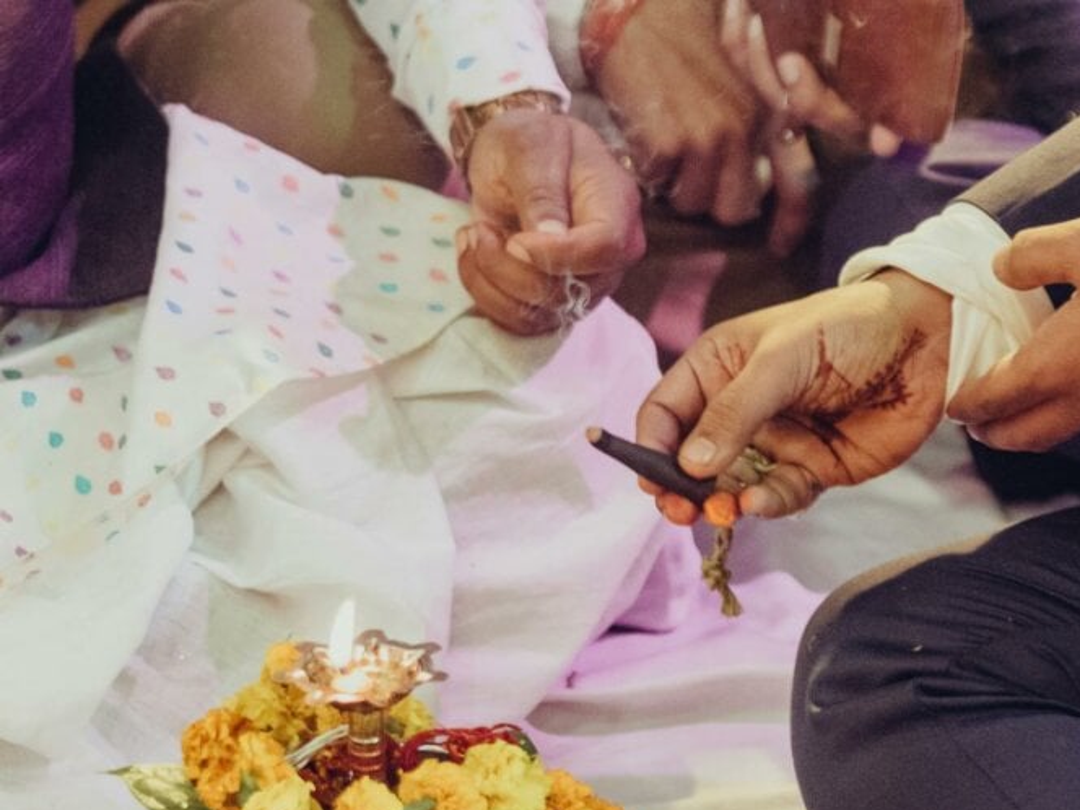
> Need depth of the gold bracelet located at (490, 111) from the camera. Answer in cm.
about 159 cm
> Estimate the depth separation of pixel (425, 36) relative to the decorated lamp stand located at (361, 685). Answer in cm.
about 36 cm
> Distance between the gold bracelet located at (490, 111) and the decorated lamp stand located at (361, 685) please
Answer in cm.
about 49 cm
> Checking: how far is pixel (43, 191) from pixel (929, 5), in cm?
about 57 cm
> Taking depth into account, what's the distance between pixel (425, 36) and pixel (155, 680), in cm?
about 43 cm
